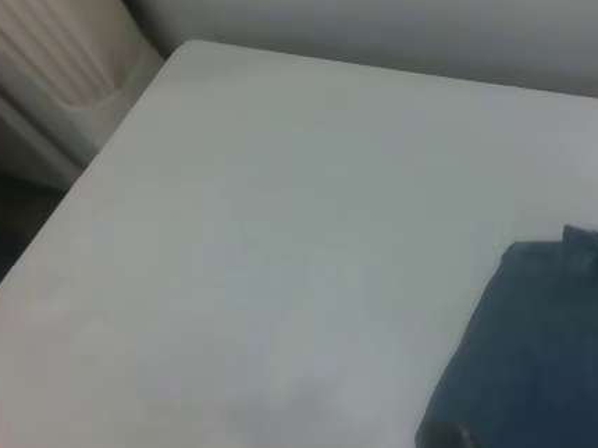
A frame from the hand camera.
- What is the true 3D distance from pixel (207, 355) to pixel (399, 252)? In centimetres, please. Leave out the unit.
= 20.6
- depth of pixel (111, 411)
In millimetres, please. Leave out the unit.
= 800
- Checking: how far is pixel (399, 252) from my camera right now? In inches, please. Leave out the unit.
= 31.6
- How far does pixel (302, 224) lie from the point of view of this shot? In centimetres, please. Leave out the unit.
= 86.7
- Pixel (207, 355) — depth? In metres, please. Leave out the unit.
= 0.795
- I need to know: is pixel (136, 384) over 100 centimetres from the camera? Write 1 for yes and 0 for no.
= 0
